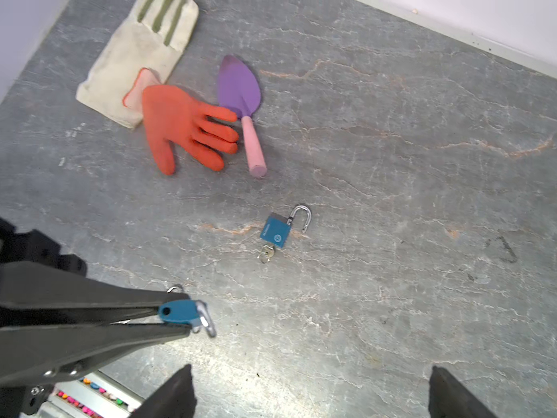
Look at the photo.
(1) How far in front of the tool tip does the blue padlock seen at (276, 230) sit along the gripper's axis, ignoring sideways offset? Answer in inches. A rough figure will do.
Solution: Around 12 in
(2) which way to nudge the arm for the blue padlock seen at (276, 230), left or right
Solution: Left
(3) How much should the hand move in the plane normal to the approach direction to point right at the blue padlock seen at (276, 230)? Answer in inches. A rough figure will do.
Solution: 2 in left; 4 in down
